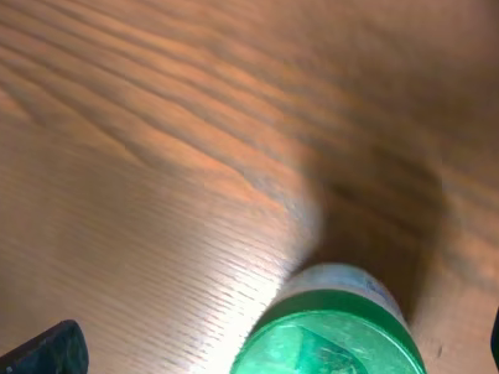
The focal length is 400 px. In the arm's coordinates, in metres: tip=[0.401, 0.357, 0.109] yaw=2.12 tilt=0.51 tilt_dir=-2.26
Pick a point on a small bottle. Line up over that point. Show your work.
Small bottle: at (328, 369)
Where the gripper would land: (298, 317)
Error right in the picture ≈ 0.009 m
Error up in the picture ≈ -0.015 m
Picture right, in the arm's axes = (cos(yaw), sin(yaw)) = (cos(2.12), sin(2.12)) = (-0.522, 0.853)
Picture up, in the arm's axes = (-sin(yaw), cos(yaw)) = (-0.853, -0.522)
Move = error right * picture right + error up * picture up = 0.009 * (-0.522, 0.853) + (-0.015) * (-0.853, -0.522) = (0.008, 0.016) m
New position = tip + move = (0.401, 0.357) + (0.008, 0.016) = (0.409, 0.373) m
Distance to move = sqrt(0.008^2 + 0.016^2) = 0.018 m
Lined up before the move (within 0.02 m)? 0.018 < 0.02, so yes
